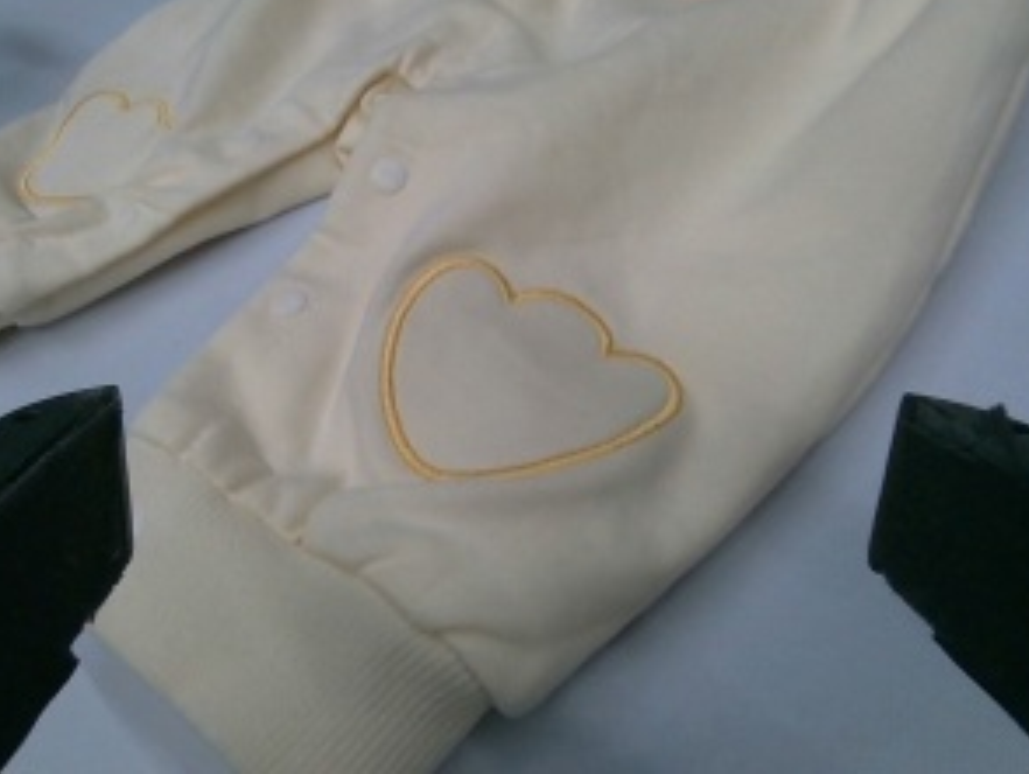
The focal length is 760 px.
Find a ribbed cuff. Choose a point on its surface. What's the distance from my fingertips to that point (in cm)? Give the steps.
Where the fingertips would meet: pixel (482, 398), depth ≈ 11.2 cm
Ribbed cuff: pixel (313, 684), depth ≈ 12.7 cm
Ahead = object depth - fingertip depth = 12.7 - 11.2 = 1.5 cm
Right of the fingertips ≈ -2.7 cm
Down from the fingertips ≈ 4.9 cm
Distance = sqrt(ahead^2 + right^2 + down^2) = sqrt(1.5^2 + (-2.7)^2 + 4.9^2) = 5.8 cm
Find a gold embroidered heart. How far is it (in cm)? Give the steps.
Location: (519, 397)
Edges: (383, 367), (670, 367)
Span in pixels = 670 - 383 = 287 px
Actual span ≈ 5.9 cm
Depth = focal length * actual span / span in pixels = 760 * 5.9 / 287 = 15.6 cm
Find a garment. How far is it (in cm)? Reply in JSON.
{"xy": [649, 169], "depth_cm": 18.7}
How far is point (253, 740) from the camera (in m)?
0.125
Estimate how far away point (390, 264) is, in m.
0.177
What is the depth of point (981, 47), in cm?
18.0
